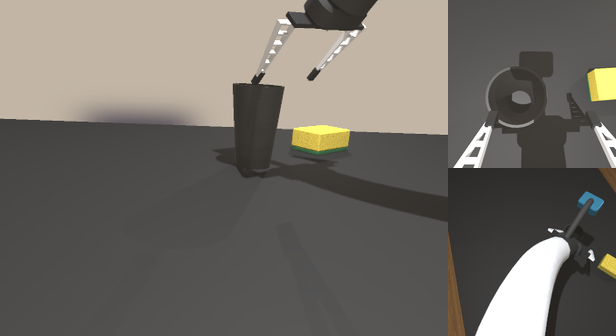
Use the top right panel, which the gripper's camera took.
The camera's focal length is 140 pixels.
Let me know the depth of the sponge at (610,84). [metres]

Looks like 0.246 m.

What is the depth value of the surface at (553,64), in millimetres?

Around 287 mm.

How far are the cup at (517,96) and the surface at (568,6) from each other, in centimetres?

Straight line: 23.8 cm.

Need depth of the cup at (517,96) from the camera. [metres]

Looks like 0.265 m.

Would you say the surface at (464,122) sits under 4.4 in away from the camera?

no

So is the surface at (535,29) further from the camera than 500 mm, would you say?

no

